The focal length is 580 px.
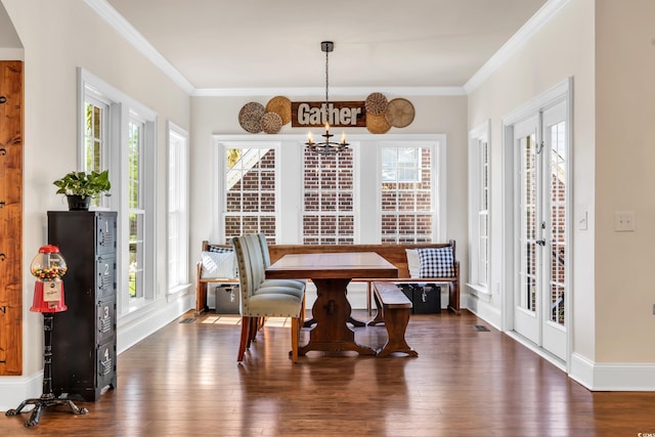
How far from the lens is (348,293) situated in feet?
24.3

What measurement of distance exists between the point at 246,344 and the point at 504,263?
106 inches

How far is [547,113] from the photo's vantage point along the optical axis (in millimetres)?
4848

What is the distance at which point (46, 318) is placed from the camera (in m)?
3.42

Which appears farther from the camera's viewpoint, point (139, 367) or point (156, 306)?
point (156, 306)

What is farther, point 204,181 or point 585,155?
point 204,181

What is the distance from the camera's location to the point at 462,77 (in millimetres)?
6910

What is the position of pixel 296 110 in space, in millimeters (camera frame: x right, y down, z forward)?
(-363, -1260, 6789)

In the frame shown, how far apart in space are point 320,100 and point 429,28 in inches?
101

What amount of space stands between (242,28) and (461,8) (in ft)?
6.08

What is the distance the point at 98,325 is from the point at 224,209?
4.02 metres

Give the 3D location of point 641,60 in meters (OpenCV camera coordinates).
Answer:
(2.06, -1.04, 3.85)

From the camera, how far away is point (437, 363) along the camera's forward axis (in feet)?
15.0

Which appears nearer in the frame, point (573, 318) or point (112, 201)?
point (573, 318)

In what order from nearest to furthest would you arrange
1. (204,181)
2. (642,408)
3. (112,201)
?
(642,408) < (112,201) < (204,181)

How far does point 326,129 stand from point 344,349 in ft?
6.69

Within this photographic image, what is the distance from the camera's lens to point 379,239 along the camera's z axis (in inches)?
297

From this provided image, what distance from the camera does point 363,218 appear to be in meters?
7.55

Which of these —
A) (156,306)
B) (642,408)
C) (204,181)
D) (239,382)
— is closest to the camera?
(642,408)

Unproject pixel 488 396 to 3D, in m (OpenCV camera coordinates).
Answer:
(1.03, 1.14, 3.74)

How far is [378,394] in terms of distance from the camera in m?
3.79

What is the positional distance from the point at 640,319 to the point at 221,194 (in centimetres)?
514

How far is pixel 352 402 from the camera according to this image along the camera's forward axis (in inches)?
142
